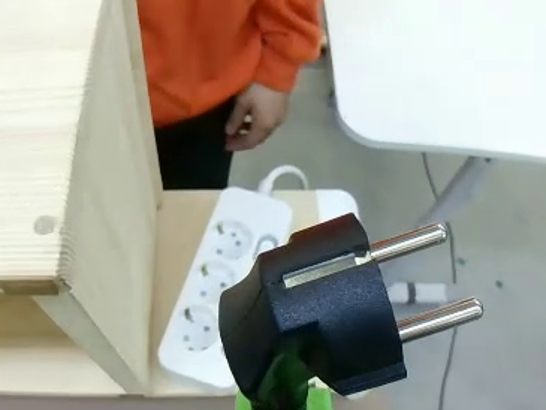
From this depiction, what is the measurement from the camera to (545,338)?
58.53 inches

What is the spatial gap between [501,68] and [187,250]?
1.824 feet

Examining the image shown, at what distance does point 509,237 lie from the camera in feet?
5.406

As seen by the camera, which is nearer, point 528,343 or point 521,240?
point 528,343

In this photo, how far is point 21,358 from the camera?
41.3 centimetres

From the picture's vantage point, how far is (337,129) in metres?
1.779

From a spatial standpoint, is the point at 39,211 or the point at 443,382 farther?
the point at 443,382

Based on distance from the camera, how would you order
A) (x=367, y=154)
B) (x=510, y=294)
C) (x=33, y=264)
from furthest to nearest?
(x=367, y=154), (x=510, y=294), (x=33, y=264)

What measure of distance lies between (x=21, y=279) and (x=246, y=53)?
448 millimetres

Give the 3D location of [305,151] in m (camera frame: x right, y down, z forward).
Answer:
(0.104, -0.170, 1.720)

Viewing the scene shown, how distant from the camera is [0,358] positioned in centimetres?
41.0

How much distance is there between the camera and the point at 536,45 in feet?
2.606

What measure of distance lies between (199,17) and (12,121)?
337 millimetres

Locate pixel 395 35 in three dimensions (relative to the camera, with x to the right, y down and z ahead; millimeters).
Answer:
(177, -251, 756)

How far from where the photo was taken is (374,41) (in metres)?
0.743

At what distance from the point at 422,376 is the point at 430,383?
0.030 meters

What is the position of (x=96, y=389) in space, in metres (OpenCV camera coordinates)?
(-0.146, 0.149, 0.410)

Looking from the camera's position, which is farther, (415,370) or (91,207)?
(415,370)

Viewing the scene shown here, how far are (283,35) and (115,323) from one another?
15.31 inches

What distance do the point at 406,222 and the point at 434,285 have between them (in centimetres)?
22.0

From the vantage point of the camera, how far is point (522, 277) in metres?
1.580

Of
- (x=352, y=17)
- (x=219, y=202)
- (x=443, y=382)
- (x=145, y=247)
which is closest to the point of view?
(x=145, y=247)

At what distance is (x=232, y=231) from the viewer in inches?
18.60
